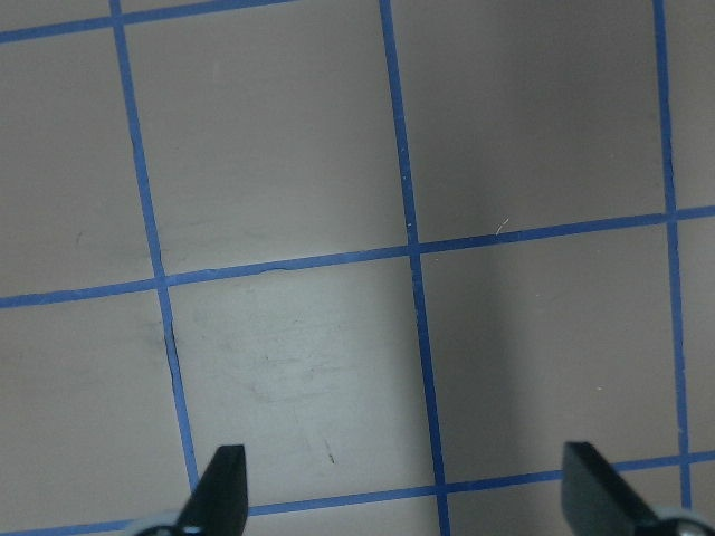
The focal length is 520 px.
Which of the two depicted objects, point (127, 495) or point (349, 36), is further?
point (127, 495)

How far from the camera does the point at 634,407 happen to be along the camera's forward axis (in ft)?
1.638

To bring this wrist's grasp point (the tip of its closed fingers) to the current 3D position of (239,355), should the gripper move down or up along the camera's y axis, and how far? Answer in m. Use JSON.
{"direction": "down", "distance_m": 0.027}

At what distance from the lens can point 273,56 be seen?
0.466 meters

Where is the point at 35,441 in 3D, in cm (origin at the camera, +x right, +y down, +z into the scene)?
(-32.2, 17.2, 50.6)

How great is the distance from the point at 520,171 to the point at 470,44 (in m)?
0.123

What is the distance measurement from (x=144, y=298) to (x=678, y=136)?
519 millimetres

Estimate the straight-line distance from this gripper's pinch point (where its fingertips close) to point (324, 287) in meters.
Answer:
0.334

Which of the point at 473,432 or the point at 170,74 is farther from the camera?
the point at 473,432

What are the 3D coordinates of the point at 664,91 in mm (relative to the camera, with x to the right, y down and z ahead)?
(274, -160, 467)

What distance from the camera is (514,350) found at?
494 mm

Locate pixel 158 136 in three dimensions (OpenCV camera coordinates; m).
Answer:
(-0.187, -0.120, 0.474)

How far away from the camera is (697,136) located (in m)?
0.471

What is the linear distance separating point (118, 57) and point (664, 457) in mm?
640

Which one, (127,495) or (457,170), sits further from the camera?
(127,495)

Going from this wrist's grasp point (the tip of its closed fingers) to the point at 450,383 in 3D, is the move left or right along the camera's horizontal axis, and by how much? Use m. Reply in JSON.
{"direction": "right", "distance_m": 0.073}

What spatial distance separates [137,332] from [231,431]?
132 mm

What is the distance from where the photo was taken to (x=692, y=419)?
500 millimetres

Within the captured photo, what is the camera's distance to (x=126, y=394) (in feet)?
1.641

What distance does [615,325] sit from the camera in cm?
49.1

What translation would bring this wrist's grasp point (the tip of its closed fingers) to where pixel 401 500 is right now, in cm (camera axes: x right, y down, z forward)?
(2.7, 17.3, 35.1)

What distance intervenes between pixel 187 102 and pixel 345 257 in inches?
7.96

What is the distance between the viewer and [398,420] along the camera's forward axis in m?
0.502

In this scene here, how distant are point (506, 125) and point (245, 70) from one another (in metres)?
0.242

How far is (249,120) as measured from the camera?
1.548 feet
